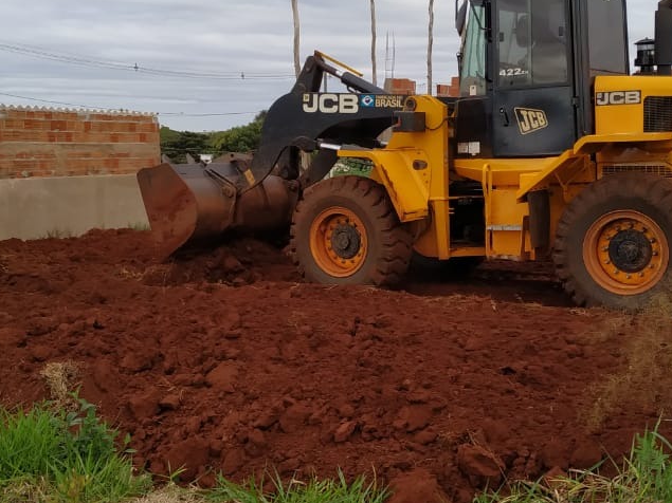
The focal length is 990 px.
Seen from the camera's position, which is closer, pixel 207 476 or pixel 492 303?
pixel 207 476

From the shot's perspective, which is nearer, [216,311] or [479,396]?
[479,396]

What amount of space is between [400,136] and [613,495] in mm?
5177

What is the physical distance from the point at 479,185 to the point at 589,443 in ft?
15.6

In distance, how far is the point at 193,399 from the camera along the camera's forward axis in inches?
193

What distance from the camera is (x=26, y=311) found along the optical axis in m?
6.74

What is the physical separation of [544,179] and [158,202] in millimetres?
3363

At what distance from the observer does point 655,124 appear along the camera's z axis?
758 cm

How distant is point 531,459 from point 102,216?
914cm

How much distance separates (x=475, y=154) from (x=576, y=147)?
1031 mm

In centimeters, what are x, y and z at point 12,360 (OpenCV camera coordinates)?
(-182, 61, 554)

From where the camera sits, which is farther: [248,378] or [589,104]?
[589,104]

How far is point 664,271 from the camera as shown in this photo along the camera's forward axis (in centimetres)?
729

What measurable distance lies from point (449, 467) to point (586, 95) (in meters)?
4.64

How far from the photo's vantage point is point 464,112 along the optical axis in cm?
839

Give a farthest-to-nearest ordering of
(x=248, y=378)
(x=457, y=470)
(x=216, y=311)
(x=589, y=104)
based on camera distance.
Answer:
(x=589, y=104)
(x=216, y=311)
(x=248, y=378)
(x=457, y=470)

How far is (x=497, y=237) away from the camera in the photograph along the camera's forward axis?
8.15 metres

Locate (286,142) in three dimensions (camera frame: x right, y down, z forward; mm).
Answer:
(-458, -1010, 9140)

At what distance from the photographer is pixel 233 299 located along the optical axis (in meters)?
7.13

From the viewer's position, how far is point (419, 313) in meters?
6.58

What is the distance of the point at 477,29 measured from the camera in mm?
8177

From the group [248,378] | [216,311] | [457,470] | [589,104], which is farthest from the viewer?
[589,104]

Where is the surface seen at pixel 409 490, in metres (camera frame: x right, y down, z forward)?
(0.28, 0.91, 3.76)
